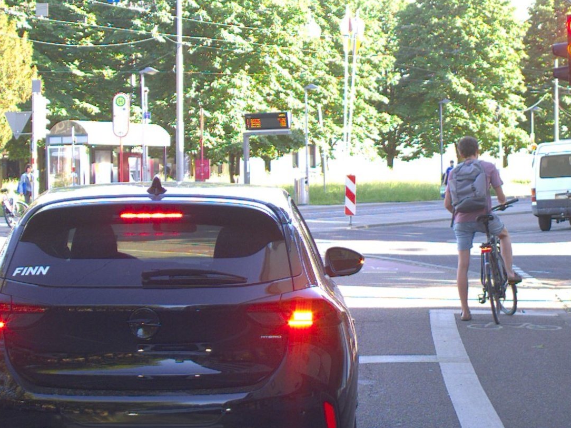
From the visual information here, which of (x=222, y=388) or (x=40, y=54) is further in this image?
(x=40, y=54)

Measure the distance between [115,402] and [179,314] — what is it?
0.43 meters

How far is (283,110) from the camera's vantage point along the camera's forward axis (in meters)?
77.0

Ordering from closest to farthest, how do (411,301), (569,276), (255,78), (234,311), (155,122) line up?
1. (234,311)
2. (411,301)
3. (569,276)
4. (155,122)
5. (255,78)

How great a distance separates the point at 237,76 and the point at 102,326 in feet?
230

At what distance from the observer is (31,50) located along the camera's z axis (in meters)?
63.7

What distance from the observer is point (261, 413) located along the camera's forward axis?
6.89 metres

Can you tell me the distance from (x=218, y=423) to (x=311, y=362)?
436 mm

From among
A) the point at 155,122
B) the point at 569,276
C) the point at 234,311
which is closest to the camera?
the point at 234,311

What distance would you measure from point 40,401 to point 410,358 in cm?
767

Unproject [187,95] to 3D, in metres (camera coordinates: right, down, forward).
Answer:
(-4.12, -4.95, 75.85)

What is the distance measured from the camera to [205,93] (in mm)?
75521

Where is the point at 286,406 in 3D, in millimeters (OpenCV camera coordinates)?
(3, 730, 6905)

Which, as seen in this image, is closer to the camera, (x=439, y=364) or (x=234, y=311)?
(x=234, y=311)

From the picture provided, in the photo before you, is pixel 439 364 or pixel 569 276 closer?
pixel 439 364

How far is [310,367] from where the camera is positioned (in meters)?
7.06

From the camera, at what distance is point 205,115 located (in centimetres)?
7600

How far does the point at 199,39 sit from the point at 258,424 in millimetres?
68037

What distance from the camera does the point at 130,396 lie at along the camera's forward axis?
6921 millimetres

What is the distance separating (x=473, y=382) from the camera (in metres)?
12.9

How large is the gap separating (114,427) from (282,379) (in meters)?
0.67

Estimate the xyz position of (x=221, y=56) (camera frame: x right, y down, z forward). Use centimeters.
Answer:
(-269, -661, 7606)

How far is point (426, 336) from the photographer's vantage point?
16547mm
